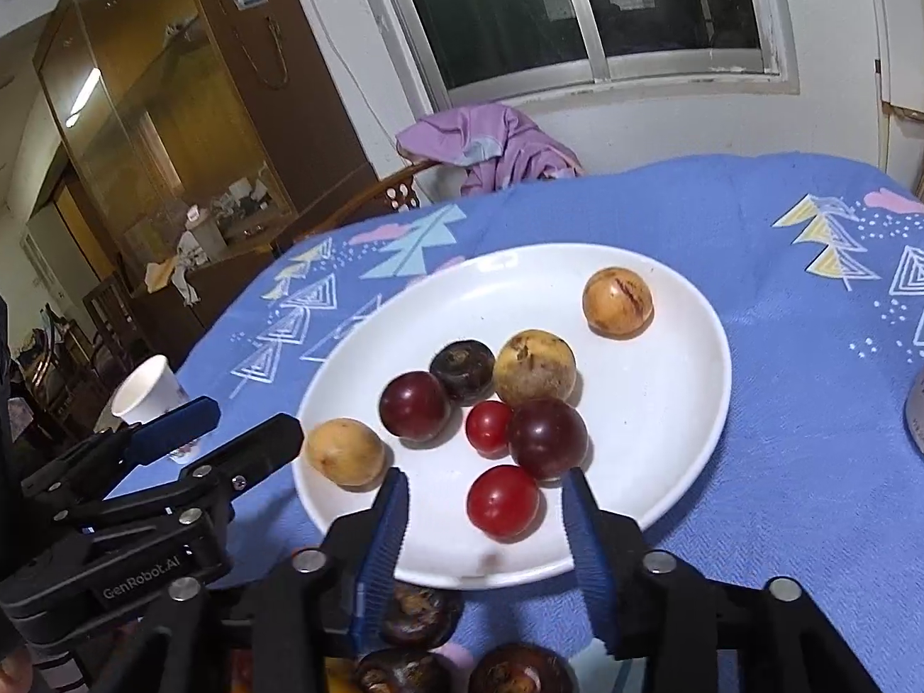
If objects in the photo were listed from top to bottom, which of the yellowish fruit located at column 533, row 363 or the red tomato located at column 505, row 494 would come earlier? the yellowish fruit
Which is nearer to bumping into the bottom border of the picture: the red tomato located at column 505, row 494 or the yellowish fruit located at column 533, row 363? the red tomato
